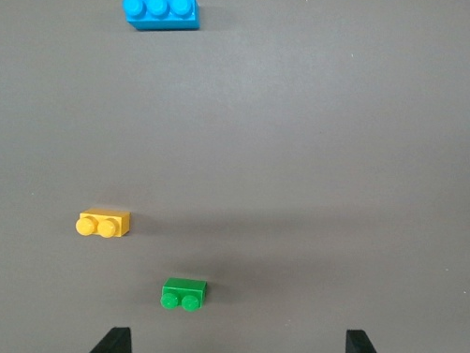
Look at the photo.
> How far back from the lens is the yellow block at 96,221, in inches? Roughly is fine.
21 in.
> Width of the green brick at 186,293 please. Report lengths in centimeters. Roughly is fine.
5 cm.
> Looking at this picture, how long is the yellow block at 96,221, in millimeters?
72 mm.
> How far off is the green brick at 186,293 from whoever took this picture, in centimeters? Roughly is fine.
56 cm.
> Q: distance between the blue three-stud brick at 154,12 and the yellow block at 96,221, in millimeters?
304 mm.
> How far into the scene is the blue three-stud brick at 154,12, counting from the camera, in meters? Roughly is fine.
0.48 m.
